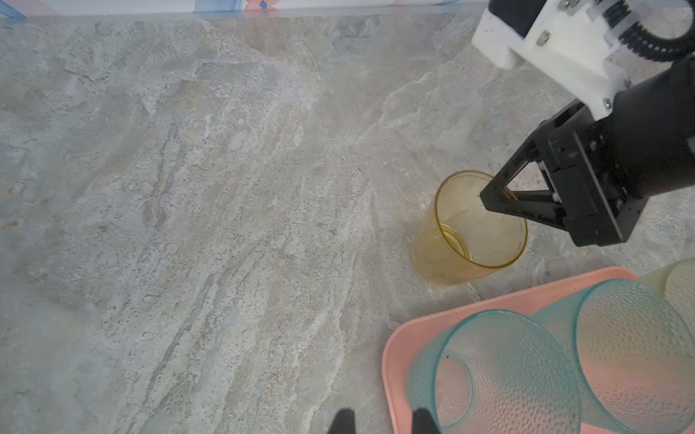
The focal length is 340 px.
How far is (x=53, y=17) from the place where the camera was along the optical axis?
39.5 centimetres

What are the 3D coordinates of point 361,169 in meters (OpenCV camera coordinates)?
(0.016, -0.043, 0.342)

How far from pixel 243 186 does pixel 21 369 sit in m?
0.193

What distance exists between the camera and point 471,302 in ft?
0.971

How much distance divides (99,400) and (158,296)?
73 millimetres

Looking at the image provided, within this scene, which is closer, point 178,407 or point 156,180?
point 178,407

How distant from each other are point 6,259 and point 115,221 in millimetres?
75

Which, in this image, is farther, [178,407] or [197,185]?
[197,185]

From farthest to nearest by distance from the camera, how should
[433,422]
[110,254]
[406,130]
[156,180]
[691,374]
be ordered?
1. [406,130]
2. [156,180]
3. [110,254]
4. [691,374]
5. [433,422]

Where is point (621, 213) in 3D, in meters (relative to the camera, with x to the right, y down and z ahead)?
(0.145, -0.002, 0.165)

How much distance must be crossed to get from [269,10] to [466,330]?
0.406m

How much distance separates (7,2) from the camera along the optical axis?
0.387 metres

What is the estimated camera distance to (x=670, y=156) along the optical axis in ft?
0.496

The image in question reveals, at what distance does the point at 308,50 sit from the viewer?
39.2 cm

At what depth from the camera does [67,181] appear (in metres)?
0.321

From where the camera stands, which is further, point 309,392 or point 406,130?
point 406,130

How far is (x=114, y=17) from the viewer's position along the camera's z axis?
0.391 m

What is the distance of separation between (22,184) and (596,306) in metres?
0.436

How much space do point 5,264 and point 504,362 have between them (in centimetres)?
36.3

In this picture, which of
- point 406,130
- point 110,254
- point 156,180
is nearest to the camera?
point 110,254

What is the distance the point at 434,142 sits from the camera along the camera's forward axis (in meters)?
0.358

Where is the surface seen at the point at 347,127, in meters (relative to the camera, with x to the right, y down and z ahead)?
(0.002, -0.085, 0.358)

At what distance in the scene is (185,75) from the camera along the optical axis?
36.9 centimetres
